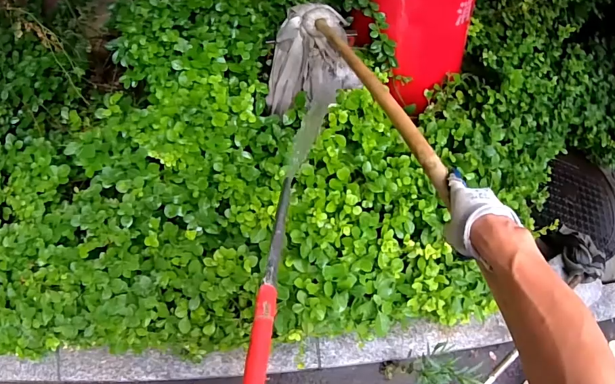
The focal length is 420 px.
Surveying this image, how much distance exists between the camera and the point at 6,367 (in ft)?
3.570

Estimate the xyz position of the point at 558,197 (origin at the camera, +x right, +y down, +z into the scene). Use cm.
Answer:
(106.7, -2.0, 155.4)

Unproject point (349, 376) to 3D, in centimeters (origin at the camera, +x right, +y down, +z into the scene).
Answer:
(13.8, 59.1, 124.4)

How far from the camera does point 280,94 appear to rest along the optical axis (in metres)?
1.218

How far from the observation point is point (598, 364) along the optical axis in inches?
10.21

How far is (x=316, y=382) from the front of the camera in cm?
123.5

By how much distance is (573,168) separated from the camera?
1662mm

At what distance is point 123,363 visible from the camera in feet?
3.767

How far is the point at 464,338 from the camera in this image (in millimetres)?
1251

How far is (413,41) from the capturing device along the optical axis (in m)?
1.256

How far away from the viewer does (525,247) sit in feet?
1.257
